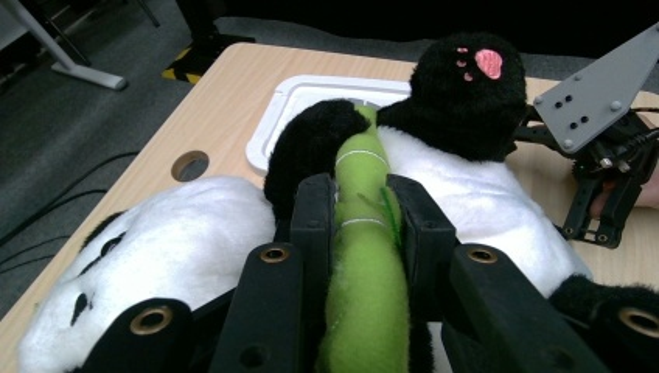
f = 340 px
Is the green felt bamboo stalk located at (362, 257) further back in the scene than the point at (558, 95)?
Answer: no
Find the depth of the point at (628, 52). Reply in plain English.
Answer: The point at (628, 52) has a depth from the camera of 21.5 cm.
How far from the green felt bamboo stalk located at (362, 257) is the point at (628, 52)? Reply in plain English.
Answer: The distance from the point at (628, 52) to the green felt bamboo stalk located at (362, 257) is 24.9 cm.
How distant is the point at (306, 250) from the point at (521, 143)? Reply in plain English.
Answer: Measured point to point, the point at (521, 143) and the point at (306, 250) are 37.2 cm apart.
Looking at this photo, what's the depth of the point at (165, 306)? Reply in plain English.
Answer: The estimated depth of the point at (165, 306) from the camera is 6.1 cm.
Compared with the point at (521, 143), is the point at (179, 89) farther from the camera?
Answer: yes
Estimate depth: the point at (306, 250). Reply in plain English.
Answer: The distance from the camera to the point at (306, 250) is 7.7 cm.
